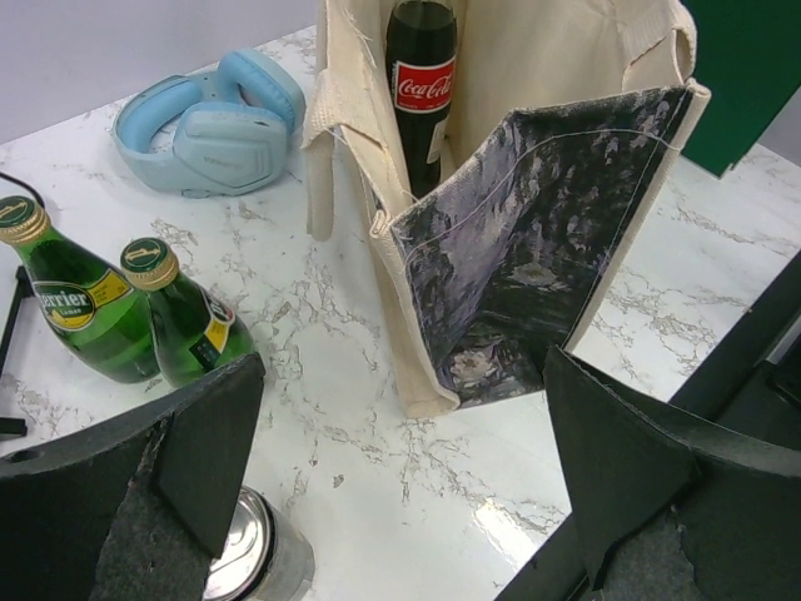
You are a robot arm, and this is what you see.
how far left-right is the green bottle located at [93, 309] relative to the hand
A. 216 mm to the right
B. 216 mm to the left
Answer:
B
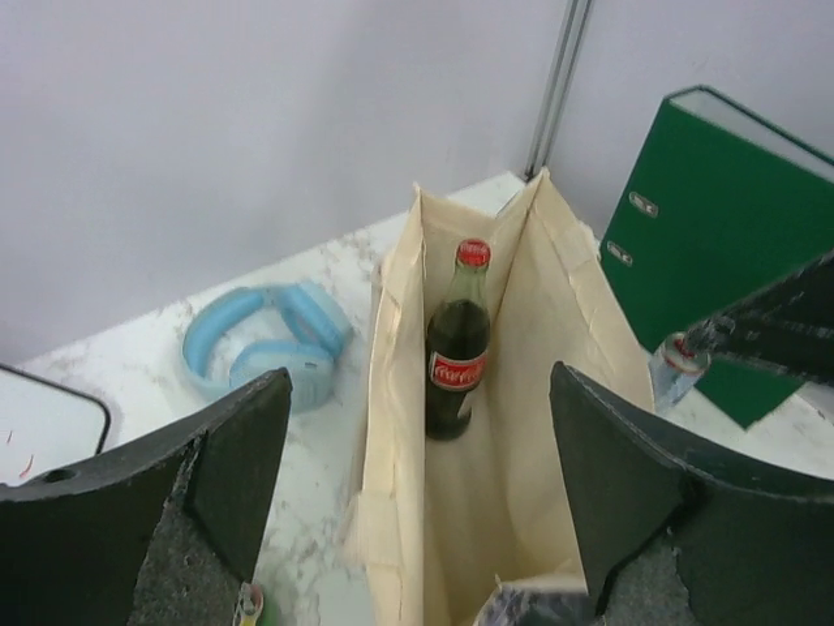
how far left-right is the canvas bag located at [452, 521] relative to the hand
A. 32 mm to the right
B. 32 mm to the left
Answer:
A
